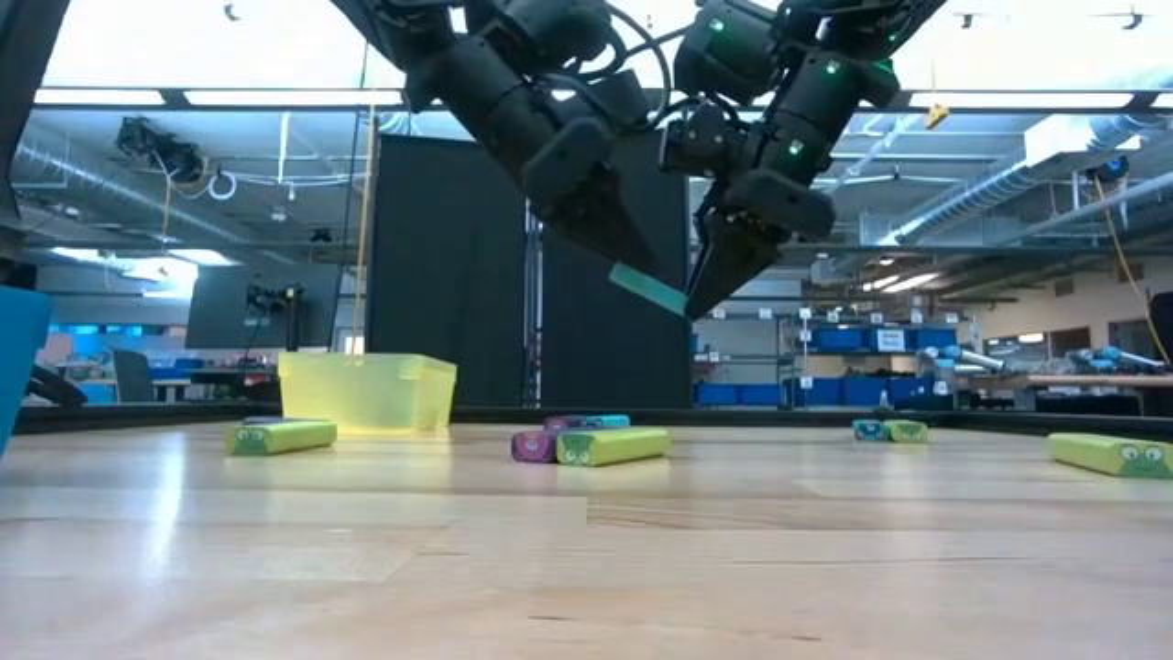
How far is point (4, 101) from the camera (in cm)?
39.4
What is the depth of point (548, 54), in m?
0.42
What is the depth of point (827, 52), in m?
0.41
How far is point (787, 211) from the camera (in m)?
0.35
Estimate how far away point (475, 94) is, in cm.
40.9
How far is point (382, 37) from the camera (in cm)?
42.6
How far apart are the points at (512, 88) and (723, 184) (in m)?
0.17
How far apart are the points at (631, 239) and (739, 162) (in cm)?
9.2
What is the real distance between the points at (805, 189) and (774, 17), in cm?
16.8
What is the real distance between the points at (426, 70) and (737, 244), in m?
0.25
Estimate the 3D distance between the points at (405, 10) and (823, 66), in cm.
28.5
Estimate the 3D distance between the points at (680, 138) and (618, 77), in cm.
6.0
